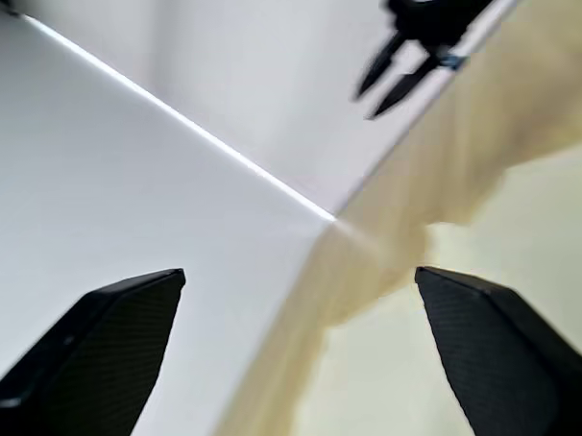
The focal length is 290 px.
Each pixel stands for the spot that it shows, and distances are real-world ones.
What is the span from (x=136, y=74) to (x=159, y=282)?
1.176 metres

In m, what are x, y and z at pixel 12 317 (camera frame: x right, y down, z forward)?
(-0.498, 0.178, 0.505)

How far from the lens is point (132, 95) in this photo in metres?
1.001

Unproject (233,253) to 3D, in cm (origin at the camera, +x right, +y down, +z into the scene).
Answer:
(-15.9, 9.8, 79.9)

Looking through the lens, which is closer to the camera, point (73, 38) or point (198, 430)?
point (198, 430)

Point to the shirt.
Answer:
[411,375]

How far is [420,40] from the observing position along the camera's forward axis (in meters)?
0.292

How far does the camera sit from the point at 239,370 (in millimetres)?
648

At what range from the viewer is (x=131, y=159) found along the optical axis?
0.842 metres

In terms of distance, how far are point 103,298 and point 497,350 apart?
86mm

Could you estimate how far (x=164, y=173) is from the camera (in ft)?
2.833

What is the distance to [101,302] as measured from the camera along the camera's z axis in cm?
6.2

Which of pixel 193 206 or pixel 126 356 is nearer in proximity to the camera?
pixel 126 356

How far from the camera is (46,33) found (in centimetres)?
100.0

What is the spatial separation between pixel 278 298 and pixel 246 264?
0.425ft

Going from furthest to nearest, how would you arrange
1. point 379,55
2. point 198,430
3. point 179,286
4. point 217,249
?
point 217,249 → point 198,430 → point 379,55 → point 179,286

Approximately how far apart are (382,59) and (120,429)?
34.7 centimetres

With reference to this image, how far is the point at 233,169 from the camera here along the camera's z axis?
1.010 metres
